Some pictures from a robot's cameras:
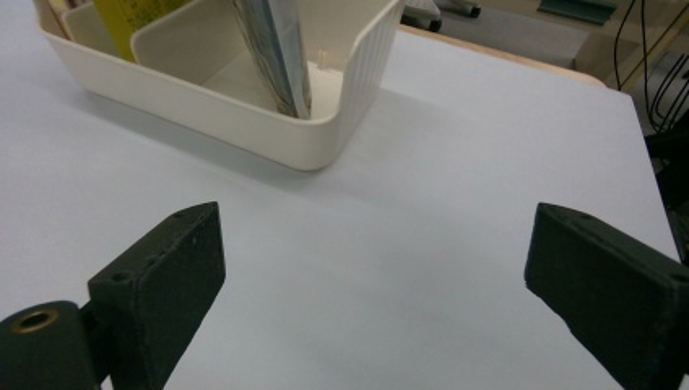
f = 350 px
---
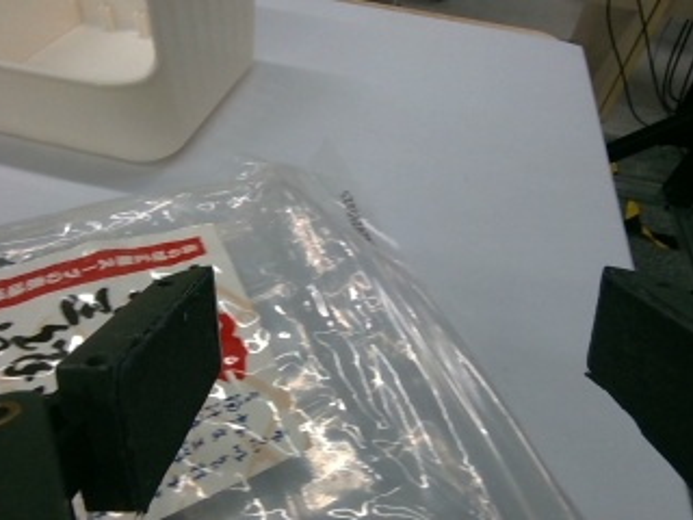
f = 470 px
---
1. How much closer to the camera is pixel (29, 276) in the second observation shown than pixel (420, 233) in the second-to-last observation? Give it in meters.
0.046 m
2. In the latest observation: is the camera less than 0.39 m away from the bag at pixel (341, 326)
yes
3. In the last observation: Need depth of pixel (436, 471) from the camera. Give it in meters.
0.152 m
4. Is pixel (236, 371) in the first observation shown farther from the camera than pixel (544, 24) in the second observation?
no
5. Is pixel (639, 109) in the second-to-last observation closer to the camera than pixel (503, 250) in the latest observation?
no
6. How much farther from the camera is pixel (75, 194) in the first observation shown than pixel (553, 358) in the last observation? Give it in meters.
0.028 m
